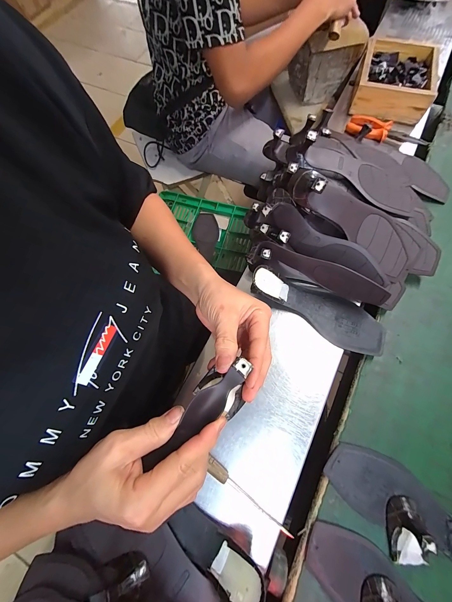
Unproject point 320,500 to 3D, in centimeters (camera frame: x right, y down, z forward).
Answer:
(12.7, 26.8, 33.8)

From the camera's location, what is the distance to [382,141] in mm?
536

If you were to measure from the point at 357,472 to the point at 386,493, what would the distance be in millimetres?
41

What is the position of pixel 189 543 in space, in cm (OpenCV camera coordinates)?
(-4.4, 29.2, 30.4)

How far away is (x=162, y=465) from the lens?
0.665 ft

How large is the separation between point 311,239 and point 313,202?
0.058 m

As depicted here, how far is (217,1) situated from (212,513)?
0.828 metres

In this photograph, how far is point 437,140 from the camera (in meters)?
0.565

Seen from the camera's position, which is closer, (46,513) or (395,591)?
(46,513)

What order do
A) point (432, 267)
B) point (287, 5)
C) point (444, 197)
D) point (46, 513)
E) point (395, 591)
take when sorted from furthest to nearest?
point (287, 5)
point (444, 197)
point (432, 267)
point (395, 591)
point (46, 513)

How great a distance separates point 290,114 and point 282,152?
407mm

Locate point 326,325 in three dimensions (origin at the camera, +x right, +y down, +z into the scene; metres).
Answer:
(0.161, 0.039, 0.403)

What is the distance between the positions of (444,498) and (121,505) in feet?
1.337

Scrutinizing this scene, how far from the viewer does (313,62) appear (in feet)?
2.262

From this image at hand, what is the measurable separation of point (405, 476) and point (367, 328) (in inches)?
7.99

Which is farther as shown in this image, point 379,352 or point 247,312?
point 379,352

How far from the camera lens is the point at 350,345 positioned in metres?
0.391

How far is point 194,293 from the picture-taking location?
1.008 feet

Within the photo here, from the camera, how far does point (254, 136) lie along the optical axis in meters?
0.673

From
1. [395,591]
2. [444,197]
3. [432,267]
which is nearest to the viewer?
[395,591]

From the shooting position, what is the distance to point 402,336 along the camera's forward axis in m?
0.413

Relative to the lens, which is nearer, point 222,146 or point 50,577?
point 50,577

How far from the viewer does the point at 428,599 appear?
299 millimetres
